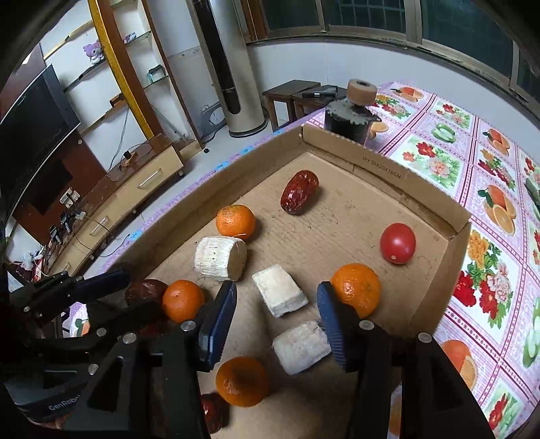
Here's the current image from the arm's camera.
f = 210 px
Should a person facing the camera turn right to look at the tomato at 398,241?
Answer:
no
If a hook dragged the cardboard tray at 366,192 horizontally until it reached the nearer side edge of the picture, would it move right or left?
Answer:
right
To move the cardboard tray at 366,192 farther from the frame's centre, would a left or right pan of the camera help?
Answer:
left
